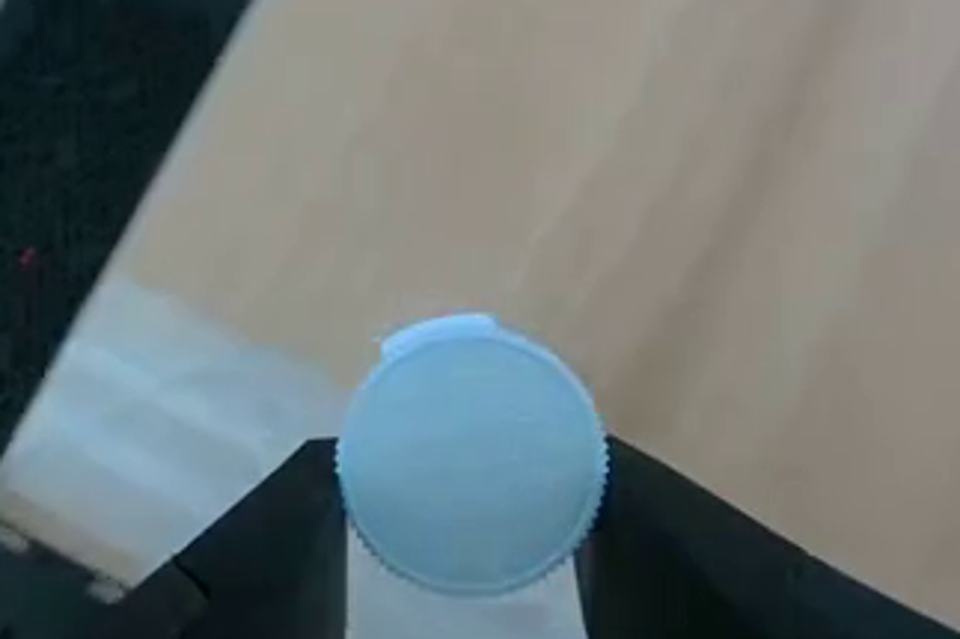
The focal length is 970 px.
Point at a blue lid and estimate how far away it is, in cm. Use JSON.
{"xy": [474, 462], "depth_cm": 9.1}
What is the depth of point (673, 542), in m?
0.077
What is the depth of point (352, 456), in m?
0.092
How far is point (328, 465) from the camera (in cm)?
9.8
